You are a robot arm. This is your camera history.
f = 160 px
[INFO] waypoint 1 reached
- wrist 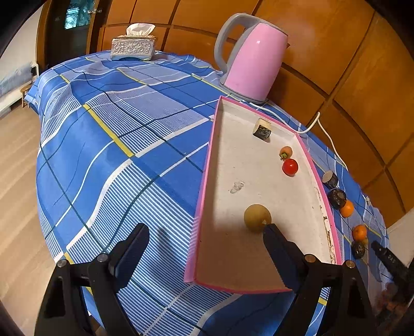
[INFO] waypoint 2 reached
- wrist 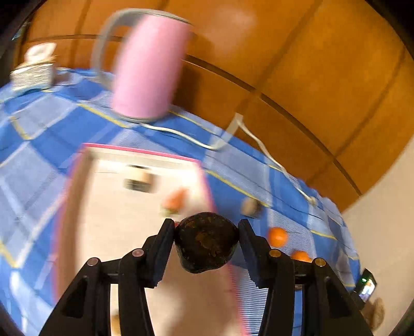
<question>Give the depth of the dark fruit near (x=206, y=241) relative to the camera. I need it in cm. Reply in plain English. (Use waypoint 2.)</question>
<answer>Approximately 10.0 cm.</answer>
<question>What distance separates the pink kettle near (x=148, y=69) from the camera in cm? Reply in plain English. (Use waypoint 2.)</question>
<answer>22.8 cm or so.</answer>
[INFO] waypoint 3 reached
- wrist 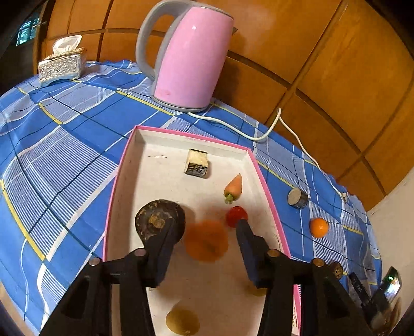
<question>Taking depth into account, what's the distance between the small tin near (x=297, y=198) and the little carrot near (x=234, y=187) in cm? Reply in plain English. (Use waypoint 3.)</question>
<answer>approx 13.9 cm</answer>
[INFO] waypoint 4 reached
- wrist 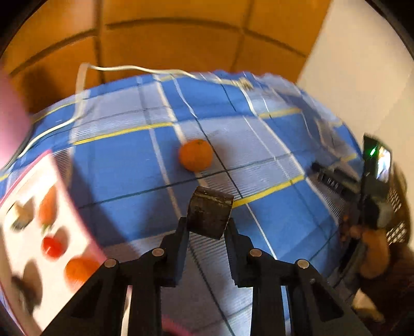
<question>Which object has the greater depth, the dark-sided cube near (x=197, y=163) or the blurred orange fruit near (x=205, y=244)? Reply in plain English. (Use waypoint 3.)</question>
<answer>The dark-sided cube is deeper.</answer>
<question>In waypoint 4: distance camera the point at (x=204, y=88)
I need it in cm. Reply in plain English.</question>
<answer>Estimated at 29.9 cm.</answer>
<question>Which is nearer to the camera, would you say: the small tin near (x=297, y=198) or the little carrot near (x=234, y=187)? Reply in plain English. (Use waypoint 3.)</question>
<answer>the little carrot</answer>
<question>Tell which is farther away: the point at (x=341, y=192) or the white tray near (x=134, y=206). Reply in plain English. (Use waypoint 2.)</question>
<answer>The point at (x=341, y=192) is the more distant one.</answer>
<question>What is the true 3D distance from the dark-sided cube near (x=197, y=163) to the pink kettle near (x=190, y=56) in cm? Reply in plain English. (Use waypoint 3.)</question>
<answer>Straight line: 20.9 cm.</answer>
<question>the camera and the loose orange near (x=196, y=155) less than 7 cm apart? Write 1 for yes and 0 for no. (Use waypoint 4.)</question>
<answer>0</answer>
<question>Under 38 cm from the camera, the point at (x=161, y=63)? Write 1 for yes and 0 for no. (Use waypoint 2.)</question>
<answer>1</answer>
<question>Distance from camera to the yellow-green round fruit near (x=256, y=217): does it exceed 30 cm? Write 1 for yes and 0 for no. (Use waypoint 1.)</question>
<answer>0</answer>
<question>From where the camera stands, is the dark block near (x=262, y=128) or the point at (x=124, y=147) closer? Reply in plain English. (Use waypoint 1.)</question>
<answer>The point at (x=124, y=147), it seems.</answer>
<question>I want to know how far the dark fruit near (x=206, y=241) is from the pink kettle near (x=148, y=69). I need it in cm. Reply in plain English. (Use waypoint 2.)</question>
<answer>Around 29.5 cm, point to point.</answer>
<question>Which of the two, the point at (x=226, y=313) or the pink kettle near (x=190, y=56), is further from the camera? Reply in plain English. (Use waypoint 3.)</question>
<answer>the pink kettle near (x=190, y=56)</answer>
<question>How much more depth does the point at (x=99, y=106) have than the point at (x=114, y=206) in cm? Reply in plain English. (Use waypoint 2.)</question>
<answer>I'd say 10.4 cm.</answer>
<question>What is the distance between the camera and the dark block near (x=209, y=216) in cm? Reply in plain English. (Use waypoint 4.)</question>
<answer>10.8 cm, roughly.</answer>
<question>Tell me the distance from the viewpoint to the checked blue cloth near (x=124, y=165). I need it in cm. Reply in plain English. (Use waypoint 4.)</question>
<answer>About 18.2 cm from the camera.</answer>
